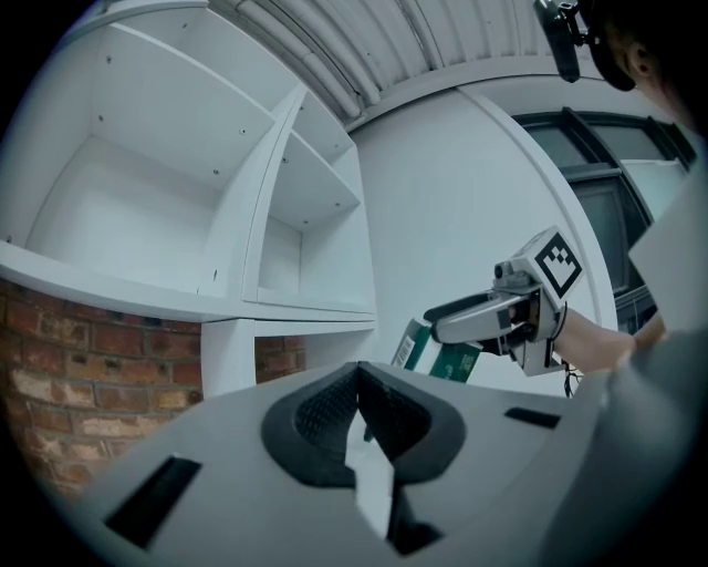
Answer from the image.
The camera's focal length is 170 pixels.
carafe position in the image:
No carafe visible
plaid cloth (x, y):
No plaid cloth in view
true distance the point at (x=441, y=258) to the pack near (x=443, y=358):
60.2 cm
